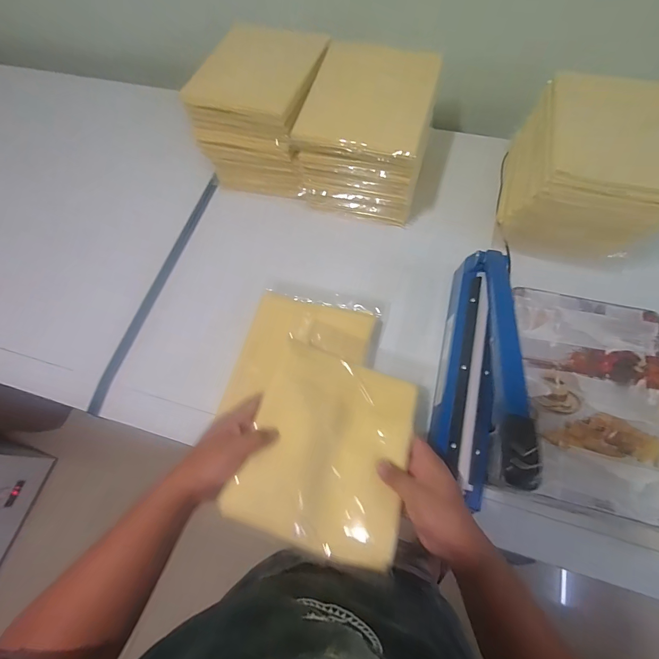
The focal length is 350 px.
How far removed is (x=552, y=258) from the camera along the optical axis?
0.624 m

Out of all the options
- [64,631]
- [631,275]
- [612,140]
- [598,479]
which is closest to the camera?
[64,631]

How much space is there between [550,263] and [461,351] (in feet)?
0.893

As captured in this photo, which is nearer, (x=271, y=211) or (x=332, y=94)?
(x=332, y=94)

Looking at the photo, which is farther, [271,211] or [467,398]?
[271,211]

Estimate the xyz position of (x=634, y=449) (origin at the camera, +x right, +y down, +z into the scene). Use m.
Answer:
(0.393, 0.155, 0.452)

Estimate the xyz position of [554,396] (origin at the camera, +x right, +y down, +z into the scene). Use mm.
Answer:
(310, 92, 482)

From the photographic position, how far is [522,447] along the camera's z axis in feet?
1.023

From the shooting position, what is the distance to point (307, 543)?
1.256ft

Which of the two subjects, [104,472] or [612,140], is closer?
[612,140]

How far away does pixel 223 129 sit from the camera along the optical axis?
637mm

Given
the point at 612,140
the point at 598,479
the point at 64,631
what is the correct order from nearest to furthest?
the point at 64,631 < the point at 598,479 < the point at 612,140

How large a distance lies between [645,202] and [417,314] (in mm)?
362

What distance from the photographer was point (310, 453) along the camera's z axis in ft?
1.387

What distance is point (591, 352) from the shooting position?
0.510 meters

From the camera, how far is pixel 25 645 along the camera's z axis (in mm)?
310

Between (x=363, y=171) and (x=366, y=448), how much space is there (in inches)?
18.02

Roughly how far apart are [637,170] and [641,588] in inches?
23.17

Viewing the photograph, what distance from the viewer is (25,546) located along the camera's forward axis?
1.471 metres

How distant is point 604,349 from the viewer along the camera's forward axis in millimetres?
505

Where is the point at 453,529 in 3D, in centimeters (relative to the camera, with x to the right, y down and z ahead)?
(13.2, 21.2, 37.2)

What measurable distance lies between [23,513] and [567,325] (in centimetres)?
187.3

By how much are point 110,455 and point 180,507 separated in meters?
1.606
